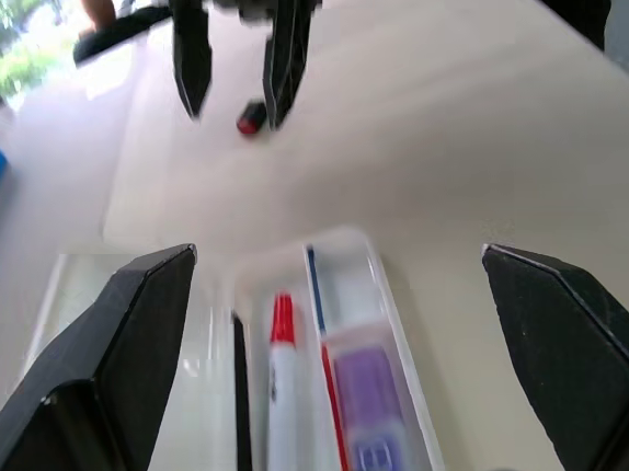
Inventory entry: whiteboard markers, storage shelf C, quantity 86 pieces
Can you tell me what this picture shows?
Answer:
A pair of dark gripper fingers is held over a pale table with a white divided tray containing a red-capped marker, a purple item and some thin sticks, while another dark gripper hovers near a small black and red object farther back.
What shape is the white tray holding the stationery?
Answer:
Rectangular with rounded corners
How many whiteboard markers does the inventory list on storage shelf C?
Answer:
The inventory lists 86 pieces.
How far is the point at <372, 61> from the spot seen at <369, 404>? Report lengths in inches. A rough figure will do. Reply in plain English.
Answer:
11 inches or so.
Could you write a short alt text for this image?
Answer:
Dark grippers above a pale tabletop with a white tray of stationery.
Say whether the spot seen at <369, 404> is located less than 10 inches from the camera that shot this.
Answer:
Yes.
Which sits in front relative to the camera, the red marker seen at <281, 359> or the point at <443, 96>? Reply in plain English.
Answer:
That would be the red marker seen at <281, 359>.
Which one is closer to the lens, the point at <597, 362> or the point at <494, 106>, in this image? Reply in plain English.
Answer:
The point at <597, 362>, I think.
